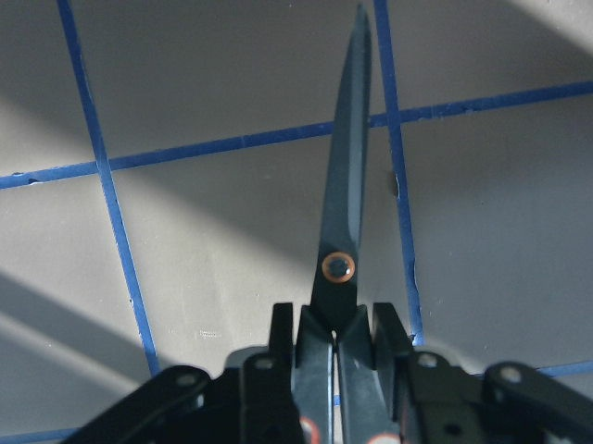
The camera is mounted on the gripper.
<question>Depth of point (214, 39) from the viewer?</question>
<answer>31.2 cm.</answer>
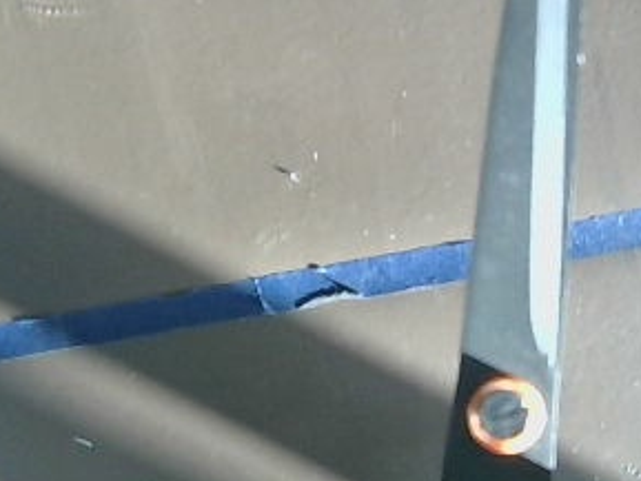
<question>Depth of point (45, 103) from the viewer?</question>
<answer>27.7 cm.</answer>
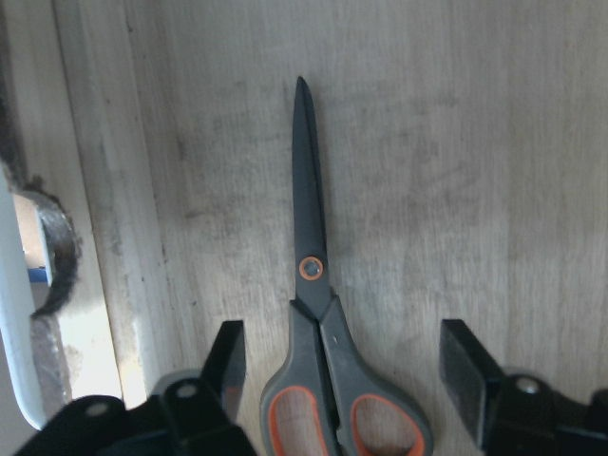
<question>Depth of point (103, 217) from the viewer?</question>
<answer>16.6 cm.</answer>
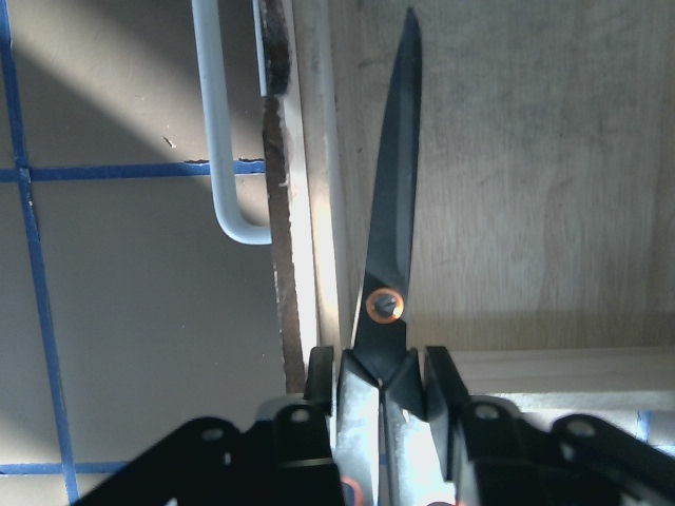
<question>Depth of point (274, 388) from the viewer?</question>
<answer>39.2 cm.</answer>
